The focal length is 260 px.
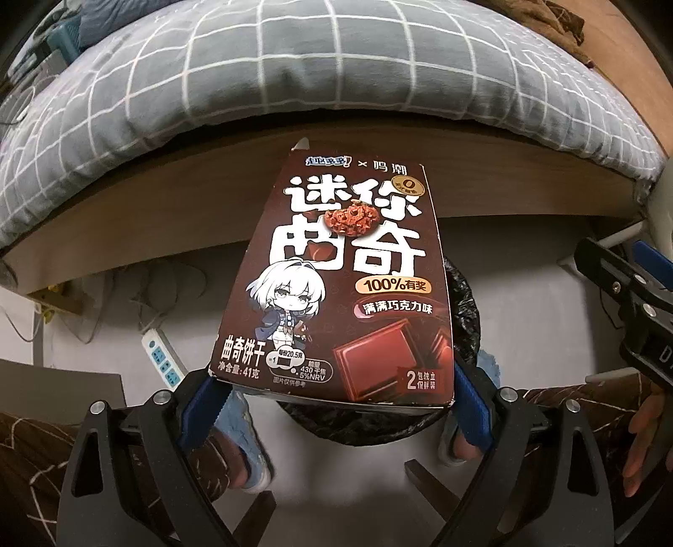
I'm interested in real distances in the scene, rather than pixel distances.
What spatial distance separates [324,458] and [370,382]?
0.52 metres

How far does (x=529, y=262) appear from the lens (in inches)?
24.16

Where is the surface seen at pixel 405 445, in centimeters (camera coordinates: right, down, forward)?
(16.0, 37.6, 47.3)

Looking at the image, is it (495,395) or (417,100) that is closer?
(495,395)

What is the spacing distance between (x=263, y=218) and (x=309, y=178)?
0.130ft

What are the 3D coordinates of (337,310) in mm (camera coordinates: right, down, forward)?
(1, 13, 96)

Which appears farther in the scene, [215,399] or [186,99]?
[186,99]

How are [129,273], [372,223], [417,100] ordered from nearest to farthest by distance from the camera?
[372,223] → [417,100] → [129,273]

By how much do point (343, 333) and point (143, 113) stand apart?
0.600ft

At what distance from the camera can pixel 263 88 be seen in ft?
0.40

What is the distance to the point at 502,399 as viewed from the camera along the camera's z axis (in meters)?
0.06

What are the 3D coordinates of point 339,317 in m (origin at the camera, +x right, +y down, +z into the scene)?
(0.002, 0.015, 0.095)

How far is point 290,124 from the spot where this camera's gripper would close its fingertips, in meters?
0.17

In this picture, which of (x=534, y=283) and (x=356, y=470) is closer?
(x=356, y=470)

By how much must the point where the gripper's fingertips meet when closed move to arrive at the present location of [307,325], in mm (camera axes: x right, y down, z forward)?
(-9, -17, -38)

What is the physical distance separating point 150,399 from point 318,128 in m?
0.20

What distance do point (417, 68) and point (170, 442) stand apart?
220 millimetres

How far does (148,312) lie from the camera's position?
1.764 feet

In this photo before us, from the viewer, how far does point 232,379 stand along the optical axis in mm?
80

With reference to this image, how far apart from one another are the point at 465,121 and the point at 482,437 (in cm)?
24.5

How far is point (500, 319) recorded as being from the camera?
1.849 ft

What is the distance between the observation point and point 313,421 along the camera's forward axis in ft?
0.86

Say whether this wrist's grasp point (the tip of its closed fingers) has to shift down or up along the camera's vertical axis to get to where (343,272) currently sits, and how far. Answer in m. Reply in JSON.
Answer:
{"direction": "up", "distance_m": 0.037}

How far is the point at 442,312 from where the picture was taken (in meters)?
0.10

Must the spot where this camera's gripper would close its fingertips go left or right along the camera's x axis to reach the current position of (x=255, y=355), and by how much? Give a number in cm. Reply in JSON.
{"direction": "left", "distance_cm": 2.7}

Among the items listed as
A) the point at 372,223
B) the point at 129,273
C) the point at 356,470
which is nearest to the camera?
the point at 372,223

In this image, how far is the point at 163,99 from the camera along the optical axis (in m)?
0.11
